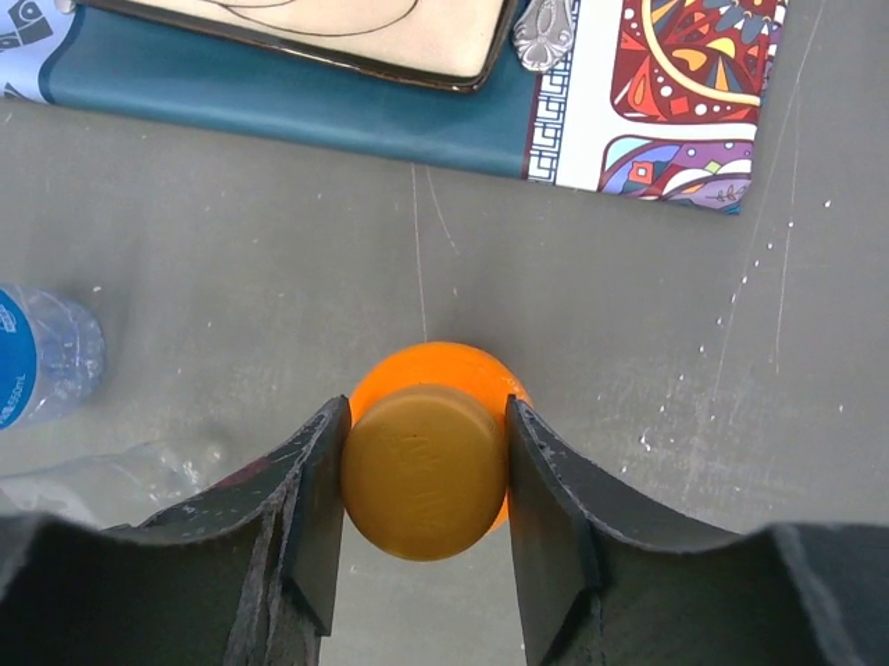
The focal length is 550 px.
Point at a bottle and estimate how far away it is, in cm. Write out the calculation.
Position in the image: (50, 336)
Endpoints: (52, 293), (52, 418)
Apparent size = 418 − 293 = 125 px
Actual size ≈ 5.7 cm
Distance = focal length × actual size / apparent size = 550 × 5.7 / 125 = 25.1 cm
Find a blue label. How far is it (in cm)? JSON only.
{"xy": [17, 340], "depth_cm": 21.4}
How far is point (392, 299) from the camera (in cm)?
24.6
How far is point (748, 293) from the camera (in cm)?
22.4
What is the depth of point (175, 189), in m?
0.261
